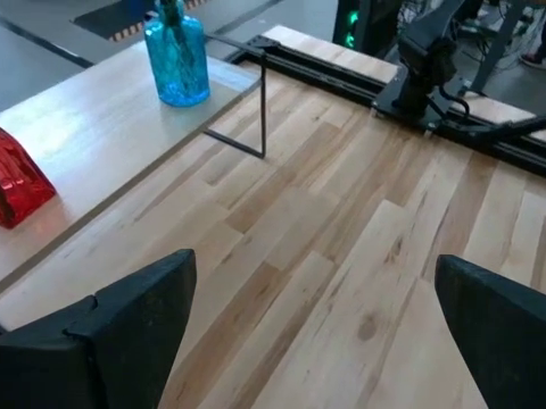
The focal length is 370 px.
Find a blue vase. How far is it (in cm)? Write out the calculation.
Location: (173, 30)
Edges: (149, 55), (205, 50)
Size in the image = sqrt((205 - 149)**2 + (55 - 50)**2) = 56 px
Real size ~ 6.2 cm
Distance from the camera = focal length * real size / size in the image = 370 * 6.2 / 56 = 41.0 cm
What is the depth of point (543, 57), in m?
2.489
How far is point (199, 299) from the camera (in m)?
0.442
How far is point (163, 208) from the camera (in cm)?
52.8
